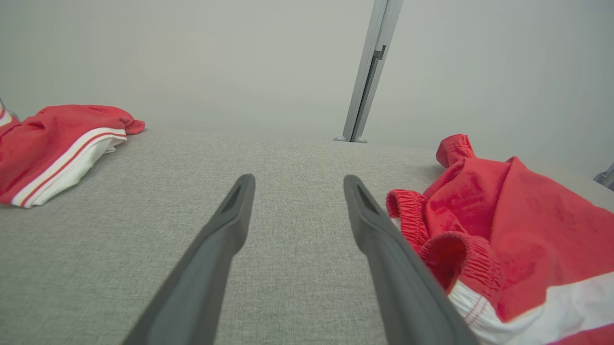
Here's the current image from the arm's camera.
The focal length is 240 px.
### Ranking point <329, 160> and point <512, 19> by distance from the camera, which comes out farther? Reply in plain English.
Ranking point <329, 160> and point <512, 19> by depth, the farther comes out as point <512, 19>.

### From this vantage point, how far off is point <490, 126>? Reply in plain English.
The depth of point <490, 126> is 73.7cm.

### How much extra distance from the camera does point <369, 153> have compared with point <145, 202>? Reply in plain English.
How much farther point <369, 153> is than point <145, 202> from the camera: 15.8cm.

